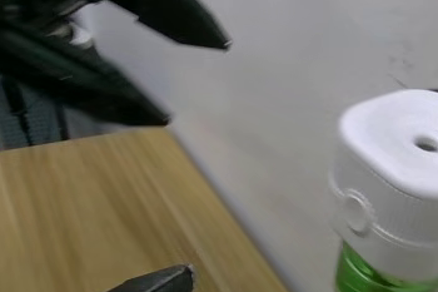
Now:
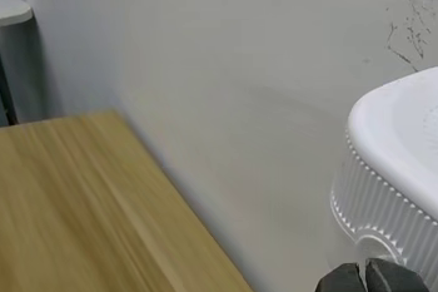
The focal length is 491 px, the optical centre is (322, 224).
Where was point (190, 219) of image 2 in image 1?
[230, 221]
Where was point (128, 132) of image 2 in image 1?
[177, 144]
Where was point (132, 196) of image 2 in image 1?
[179, 200]
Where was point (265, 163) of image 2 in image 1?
[295, 169]
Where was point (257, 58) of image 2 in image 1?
[289, 81]
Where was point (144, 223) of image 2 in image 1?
[189, 223]
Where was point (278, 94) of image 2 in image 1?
[306, 111]
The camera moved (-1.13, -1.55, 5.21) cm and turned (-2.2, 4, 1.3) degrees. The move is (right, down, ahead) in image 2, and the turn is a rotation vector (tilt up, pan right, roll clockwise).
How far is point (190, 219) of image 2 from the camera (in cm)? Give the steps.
Same point in image 1: (230, 221)
Lens distortion: small
Corrected for the turn = (230, 221) rotated by (2.2, -4, -1.3) degrees = (194, 204)
Parallax in y = 204 − 219 = -15 px
Pixels from centre = 204 − 224 = -20 px
Depth = (focal length × move down − pixels from centre × move ahead) ÷ parallax = (491 × (-1.55) − (-20) × 5.21) ÷ (-15) = (-761.05 − (-104.2)) ÷ (-15) = -656.85 ÷ (-15) = 43.8 cm
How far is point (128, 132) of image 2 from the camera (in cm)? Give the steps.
Same point in image 1: (177, 144)
Lens distortion: small
Corrected for the turn = (177, 144) rotated by (2.2, -4, -1.3) degrees = (136, 126)
Parallax in x = 136 − 128 = 8 px, too small to triangulate
Depth ≈ 53.0 cm
